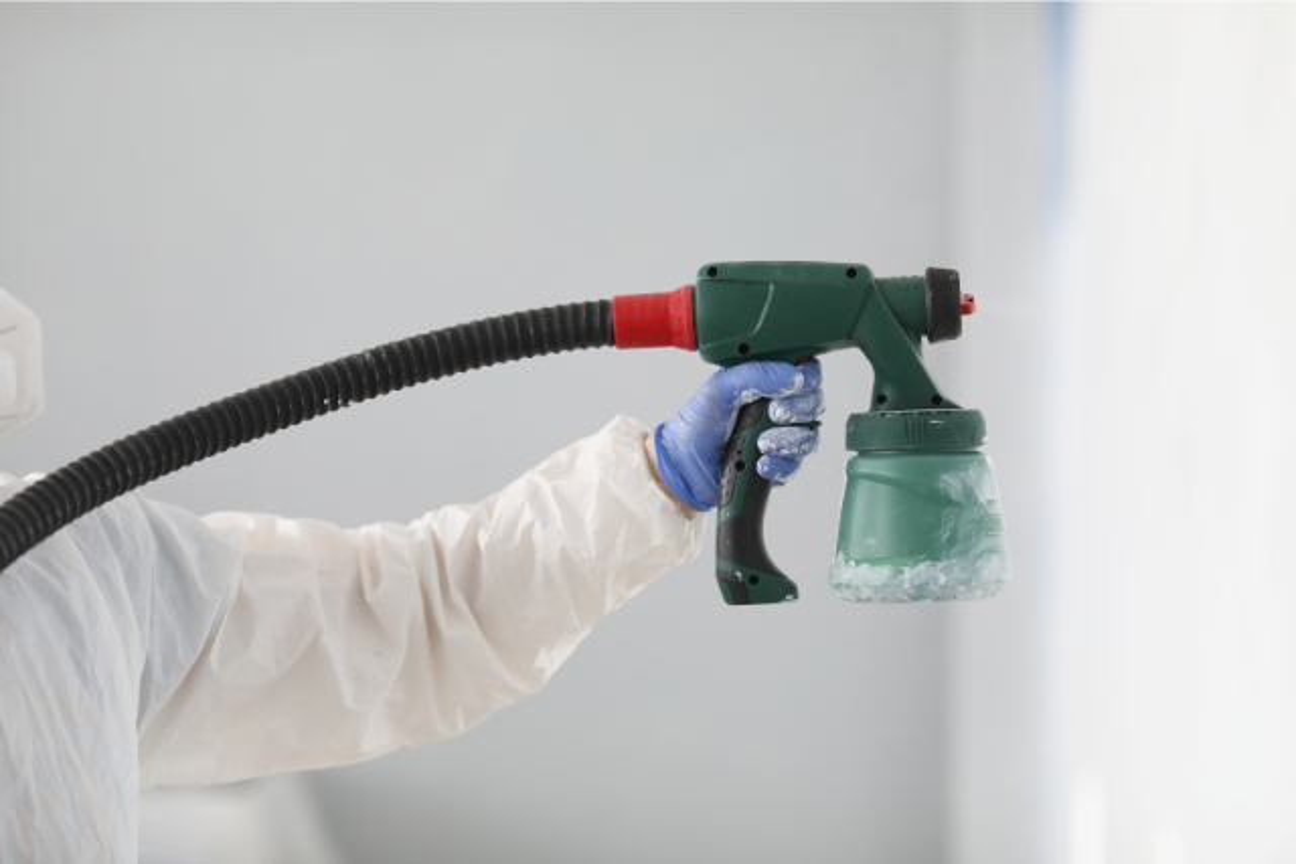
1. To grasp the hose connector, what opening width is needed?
3.3 centimeters or so.
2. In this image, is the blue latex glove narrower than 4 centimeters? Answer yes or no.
No.
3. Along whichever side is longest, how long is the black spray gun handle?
I make the black spray gun handle about 12.7 centimeters.
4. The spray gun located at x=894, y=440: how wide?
I'd put it at 20.1 centimeters.
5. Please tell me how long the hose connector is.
Best guess, 5.0 centimeters.
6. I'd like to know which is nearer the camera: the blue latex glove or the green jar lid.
That's the green jar lid.
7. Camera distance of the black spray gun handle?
It's roughly 77.3 centimeters from the lens.
